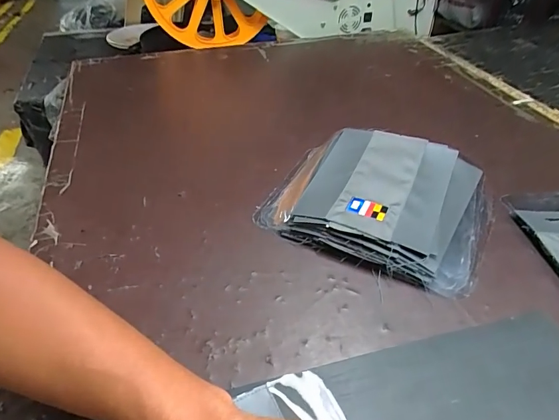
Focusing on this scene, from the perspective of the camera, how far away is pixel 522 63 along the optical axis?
1.012m

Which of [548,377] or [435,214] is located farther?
[435,214]

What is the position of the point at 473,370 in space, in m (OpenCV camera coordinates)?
(0.183, 0.151, 0.374)

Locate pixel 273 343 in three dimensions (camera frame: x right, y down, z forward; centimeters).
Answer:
(-0.6, 13.4, 39.7)

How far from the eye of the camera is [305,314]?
16.69 inches

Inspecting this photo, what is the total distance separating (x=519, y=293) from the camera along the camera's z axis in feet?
1.467

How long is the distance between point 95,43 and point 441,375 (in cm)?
149.2

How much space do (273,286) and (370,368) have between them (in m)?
0.135

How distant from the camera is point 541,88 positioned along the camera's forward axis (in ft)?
2.984

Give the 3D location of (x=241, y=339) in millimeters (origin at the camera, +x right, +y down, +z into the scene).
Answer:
(-38, 130, 399)

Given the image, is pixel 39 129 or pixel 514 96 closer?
pixel 514 96

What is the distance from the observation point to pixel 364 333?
40.6cm

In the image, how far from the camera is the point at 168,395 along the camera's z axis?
10.94 inches

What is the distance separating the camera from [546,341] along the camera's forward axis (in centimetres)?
39.7

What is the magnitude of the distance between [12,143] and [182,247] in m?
2.134

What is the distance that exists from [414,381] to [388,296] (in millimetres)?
101

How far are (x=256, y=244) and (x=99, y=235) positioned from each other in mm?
204

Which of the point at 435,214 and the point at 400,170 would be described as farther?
the point at 400,170

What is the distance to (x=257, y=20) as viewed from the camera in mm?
1146

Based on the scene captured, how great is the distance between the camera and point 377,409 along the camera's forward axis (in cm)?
34.6

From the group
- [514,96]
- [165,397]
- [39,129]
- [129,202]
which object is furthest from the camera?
[39,129]

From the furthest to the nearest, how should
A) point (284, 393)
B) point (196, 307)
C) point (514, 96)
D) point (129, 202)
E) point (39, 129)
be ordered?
point (39, 129) > point (514, 96) > point (129, 202) > point (196, 307) > point (284, 393)

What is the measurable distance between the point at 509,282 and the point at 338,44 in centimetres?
82.7
